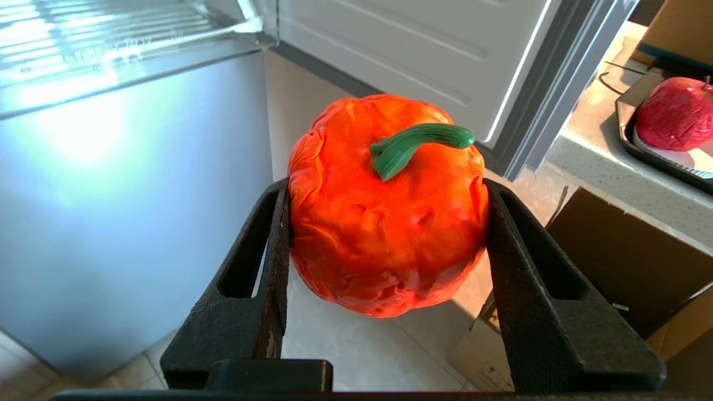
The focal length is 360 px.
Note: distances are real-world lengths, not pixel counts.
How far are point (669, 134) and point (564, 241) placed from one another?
28.98 inches

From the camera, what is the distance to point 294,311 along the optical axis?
108.8 cm

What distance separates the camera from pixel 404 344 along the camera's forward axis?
105.3 centimetres

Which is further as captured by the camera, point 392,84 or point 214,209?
point 214,209

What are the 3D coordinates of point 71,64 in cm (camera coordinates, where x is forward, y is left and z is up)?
(50.5, 40.9, 19.4)

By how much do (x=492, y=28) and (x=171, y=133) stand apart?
1.893 feet

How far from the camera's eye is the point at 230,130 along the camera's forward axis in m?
0.757

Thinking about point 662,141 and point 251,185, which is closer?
point 662,141

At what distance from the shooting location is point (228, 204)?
87.1 cm

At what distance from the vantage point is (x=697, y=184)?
1.257 feet

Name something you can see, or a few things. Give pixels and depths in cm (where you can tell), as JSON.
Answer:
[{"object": "tangerine", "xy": [384, 223]}, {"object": "desk", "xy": [606, 162], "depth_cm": 40.4}, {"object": "apple", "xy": [677, 113], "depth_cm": 39.4}]

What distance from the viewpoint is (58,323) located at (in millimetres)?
723

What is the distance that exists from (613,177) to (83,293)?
93.1cm

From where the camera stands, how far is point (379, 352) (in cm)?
103.0

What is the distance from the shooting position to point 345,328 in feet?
3.518

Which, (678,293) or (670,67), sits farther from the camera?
(678,293)

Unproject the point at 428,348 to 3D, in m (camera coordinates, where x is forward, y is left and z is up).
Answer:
(1.048, -0.202, -0.432)

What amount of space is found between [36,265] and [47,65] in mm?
358
